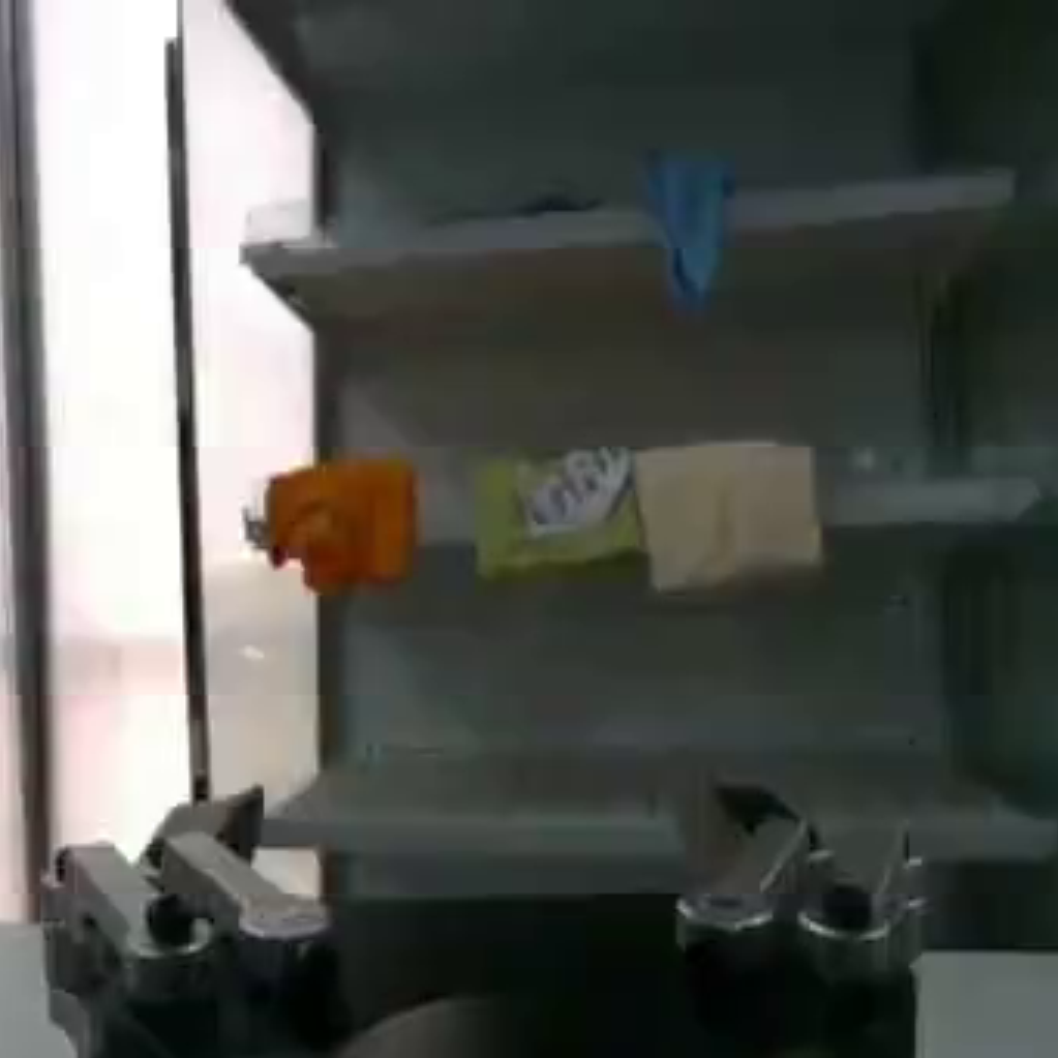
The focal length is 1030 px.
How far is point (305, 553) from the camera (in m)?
1.220
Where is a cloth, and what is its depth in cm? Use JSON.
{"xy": [724, 494], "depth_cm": 113.8}
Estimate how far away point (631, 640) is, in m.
1.516
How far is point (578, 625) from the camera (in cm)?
153.0
